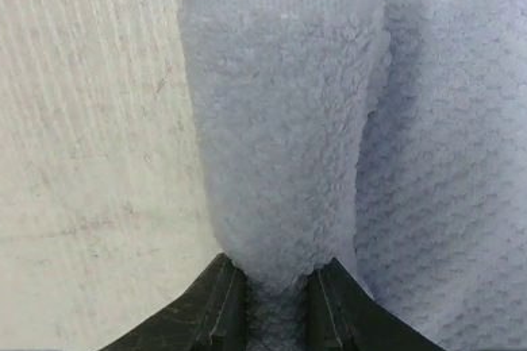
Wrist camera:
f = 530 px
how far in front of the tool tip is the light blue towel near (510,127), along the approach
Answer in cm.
1.9cm
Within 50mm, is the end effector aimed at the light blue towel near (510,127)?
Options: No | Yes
No
